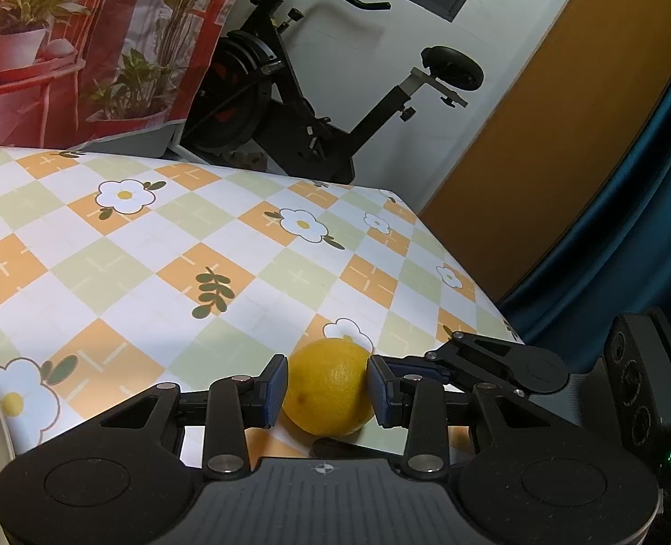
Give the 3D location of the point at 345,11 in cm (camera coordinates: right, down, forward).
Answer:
(5.0, -104.1, 105.9)

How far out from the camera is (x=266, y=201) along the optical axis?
349 mm

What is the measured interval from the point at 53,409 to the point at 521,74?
2.892 feet

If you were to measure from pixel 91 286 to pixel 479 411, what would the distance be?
22.0 cm

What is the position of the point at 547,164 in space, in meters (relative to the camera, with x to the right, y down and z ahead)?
(0.489, -0.252, 0.643)

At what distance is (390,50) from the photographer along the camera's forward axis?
3.583ft

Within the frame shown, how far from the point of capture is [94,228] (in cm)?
20.9

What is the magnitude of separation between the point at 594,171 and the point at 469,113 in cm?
64.5

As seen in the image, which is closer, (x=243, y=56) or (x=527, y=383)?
(x=527, y=383)

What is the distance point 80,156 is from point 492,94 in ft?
4.252

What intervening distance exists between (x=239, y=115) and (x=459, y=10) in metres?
0.936

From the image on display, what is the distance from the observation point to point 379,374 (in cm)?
12.1

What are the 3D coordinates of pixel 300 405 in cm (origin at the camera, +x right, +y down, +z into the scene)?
(-1.6, 6.2, 14.9)

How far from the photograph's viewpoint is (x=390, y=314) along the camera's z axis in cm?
30.6

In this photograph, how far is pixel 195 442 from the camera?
0.476ft

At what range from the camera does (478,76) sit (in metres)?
0.792

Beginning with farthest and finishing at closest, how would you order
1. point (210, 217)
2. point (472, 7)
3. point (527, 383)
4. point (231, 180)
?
point (472, 7) > point (231, 180) > point (210, 217) > point (527, 383)

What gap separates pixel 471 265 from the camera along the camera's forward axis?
818 mm

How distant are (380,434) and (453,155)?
1.243 metres

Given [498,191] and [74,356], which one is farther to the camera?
[498,191]

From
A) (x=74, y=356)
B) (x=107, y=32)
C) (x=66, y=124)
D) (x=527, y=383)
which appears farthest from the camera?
(x=66, y=124)

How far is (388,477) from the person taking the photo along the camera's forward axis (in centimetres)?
5.6

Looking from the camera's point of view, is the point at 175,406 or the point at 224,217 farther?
the point at 224,217
